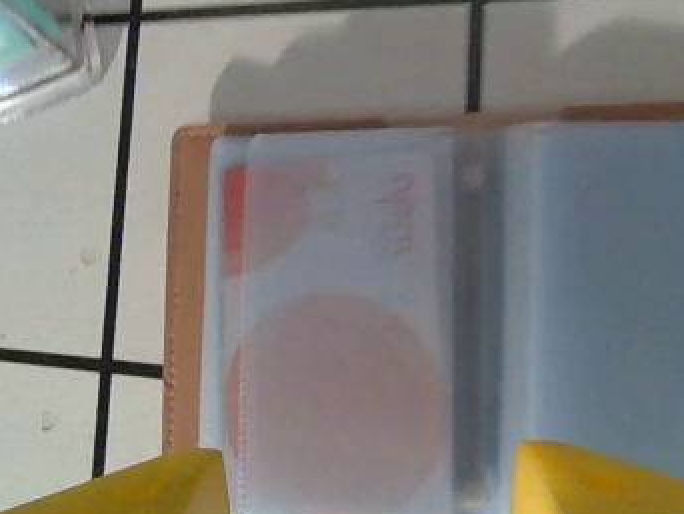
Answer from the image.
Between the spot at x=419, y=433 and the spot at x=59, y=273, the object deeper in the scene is the spot at x=59, y=273.
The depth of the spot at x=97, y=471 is 223 mm.
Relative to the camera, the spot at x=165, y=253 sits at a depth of 219 mm.
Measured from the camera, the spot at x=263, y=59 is 212 mm away.
